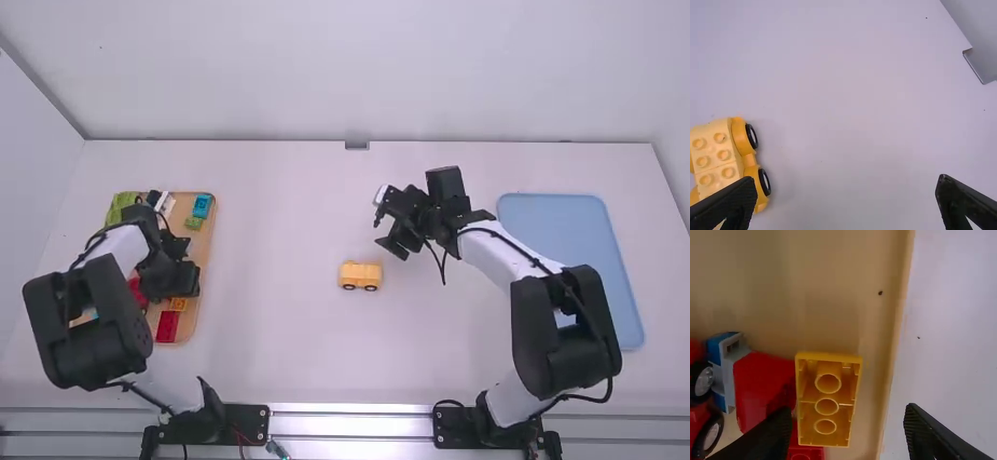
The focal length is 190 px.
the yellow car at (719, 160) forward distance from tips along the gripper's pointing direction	2.2 in.
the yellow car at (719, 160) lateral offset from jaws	Left 4.2 in.
